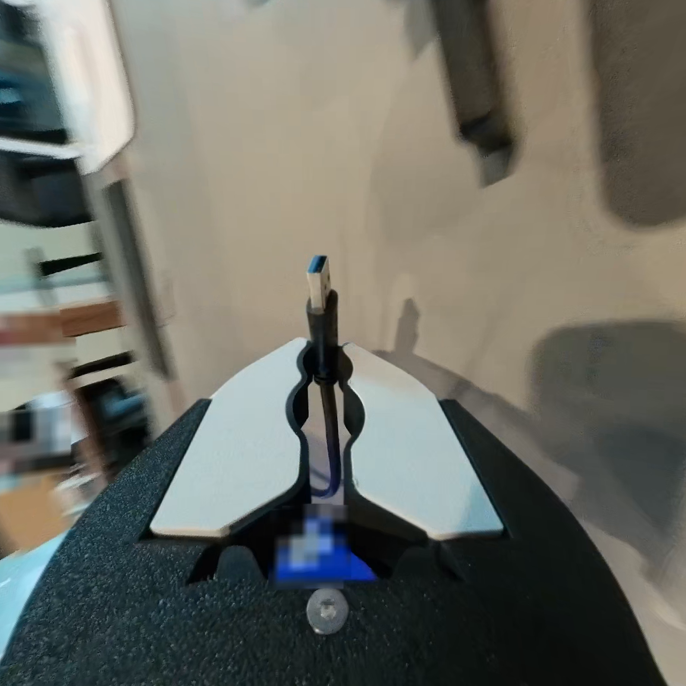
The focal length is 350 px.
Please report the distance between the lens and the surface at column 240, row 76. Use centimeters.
21.8cm.
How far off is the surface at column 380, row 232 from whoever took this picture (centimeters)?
17.5cm.
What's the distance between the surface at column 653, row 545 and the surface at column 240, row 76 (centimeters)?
30.3cm.
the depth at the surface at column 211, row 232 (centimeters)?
28.9cm.
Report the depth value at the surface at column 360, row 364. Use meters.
0.110m.
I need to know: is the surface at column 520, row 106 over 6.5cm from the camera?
Yes.
